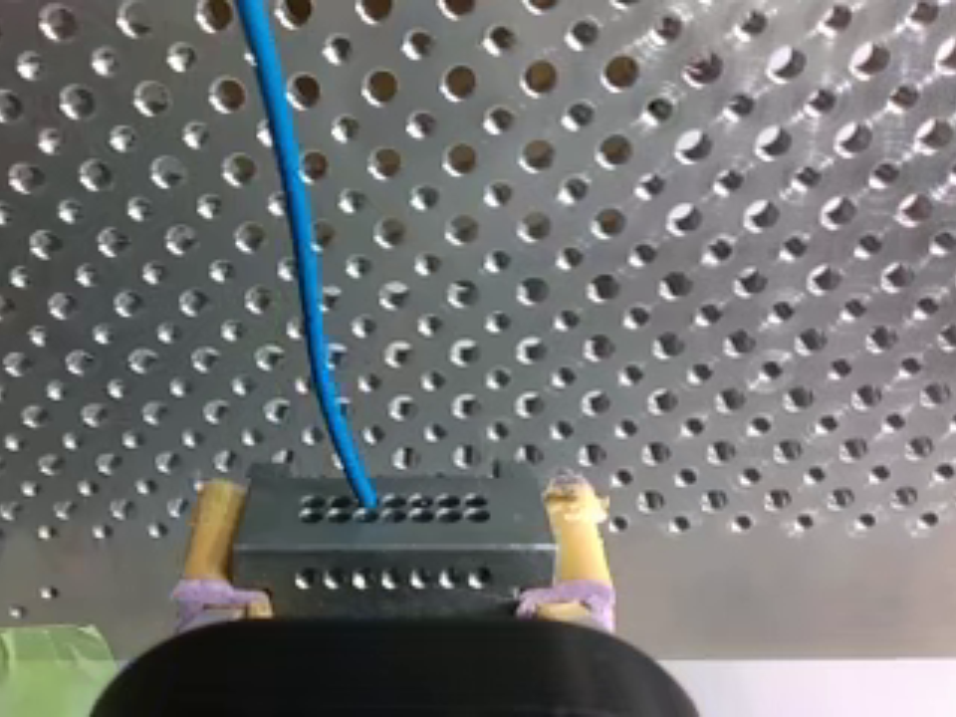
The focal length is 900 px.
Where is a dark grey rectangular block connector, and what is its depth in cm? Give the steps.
Position in the image: (392, 554)
Edges: (234, 542), (551, 542)
Size in pixels = 551 - 234 = 317 px
True size ≈ 3.8 cm
Distance from the camera = focal length × true size / size in pixels = 900 × 3.8 / 317 = 10.8 cm
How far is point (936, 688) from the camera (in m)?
0.344
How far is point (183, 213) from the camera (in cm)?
25.0
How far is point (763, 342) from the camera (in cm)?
26.2
